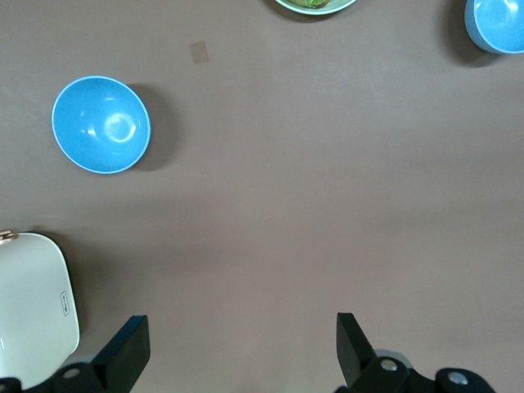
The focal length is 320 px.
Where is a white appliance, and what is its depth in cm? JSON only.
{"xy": [38, 318], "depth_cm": 44.9}
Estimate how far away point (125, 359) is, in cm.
12.4
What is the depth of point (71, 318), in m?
0.522
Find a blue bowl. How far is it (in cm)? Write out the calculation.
Pixel: (101, 122)
Edge pixels: (68, 157), (133, 92)
Apparent size = sqrt((133 - 68)^2 + (157 - 92)^2) = 92 px
True size: about 13.3 cm
Distance = focal length * true size / apparent size = 320 * 13.3 / 92 = 46.3 cm
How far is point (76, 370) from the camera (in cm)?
10.4
